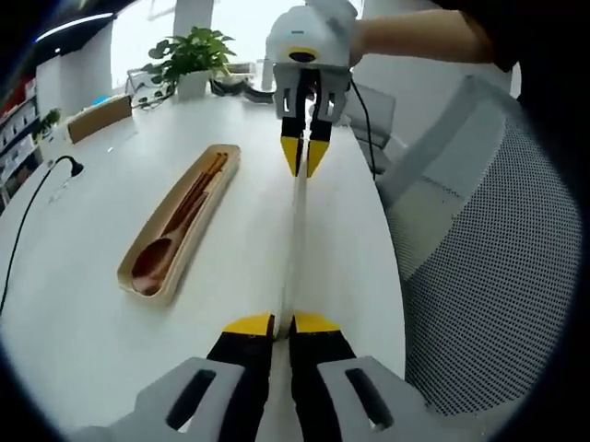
[request] Is the spot at (205, 250) more distant from the camera than 39cm?
[reply] no
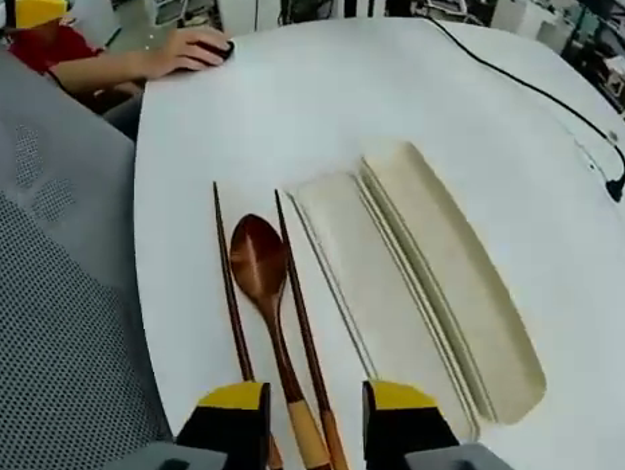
[request] Is the spot at (521, 263) more distant from the camera than 10cm?
[reply] yes
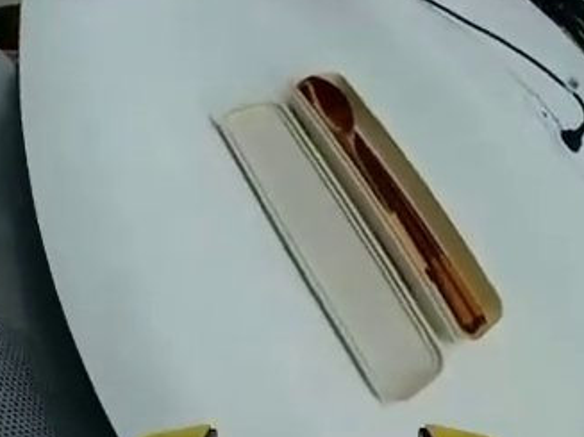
[request] Is the spot at (34, 27) more distant from the camera than 20cm?
[reply] yes
